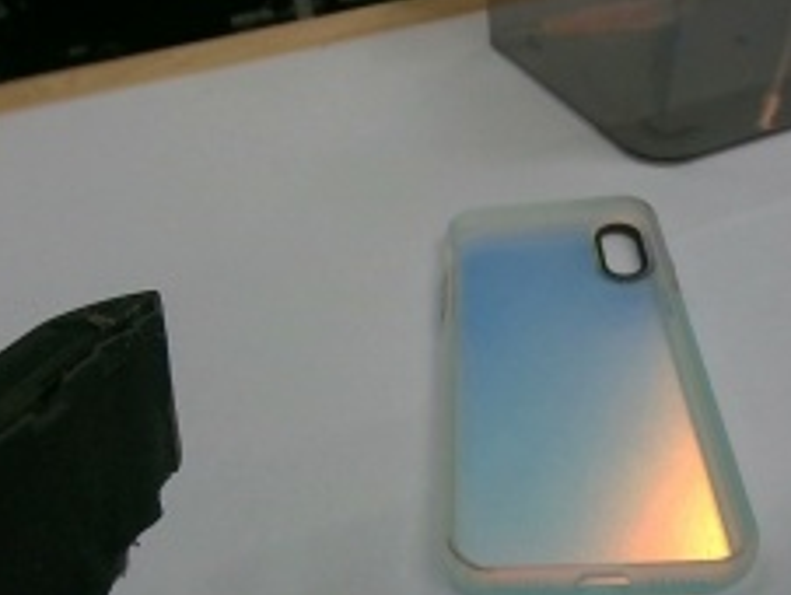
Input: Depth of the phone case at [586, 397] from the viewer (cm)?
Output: 22.1 cm.
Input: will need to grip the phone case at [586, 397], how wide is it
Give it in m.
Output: 0.079 m.
